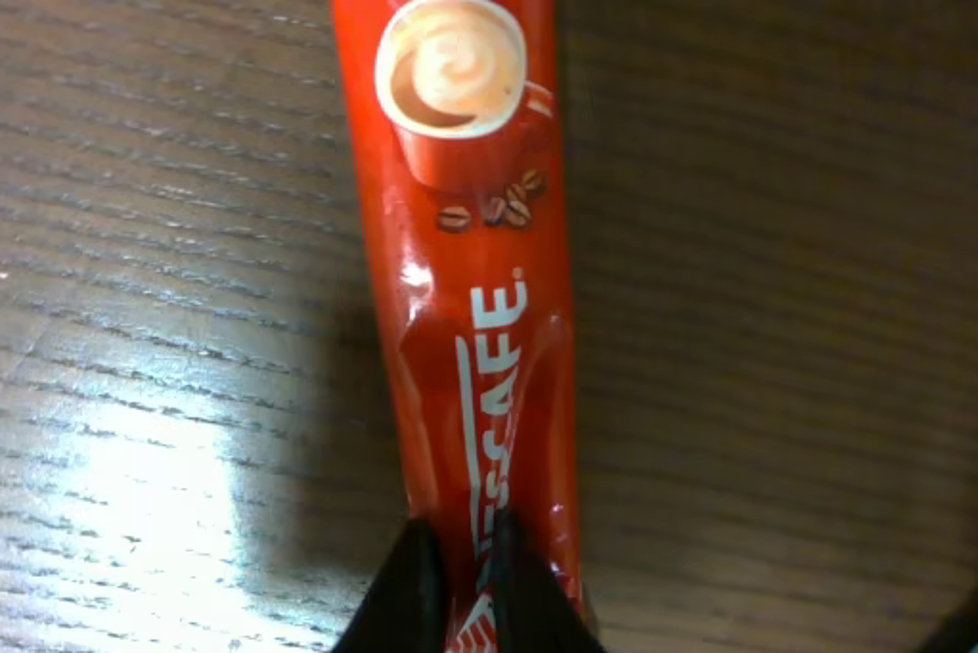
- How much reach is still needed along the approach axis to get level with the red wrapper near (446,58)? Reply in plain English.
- It's 1.0 centimetres.
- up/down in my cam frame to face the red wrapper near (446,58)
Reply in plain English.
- Up, in the image.
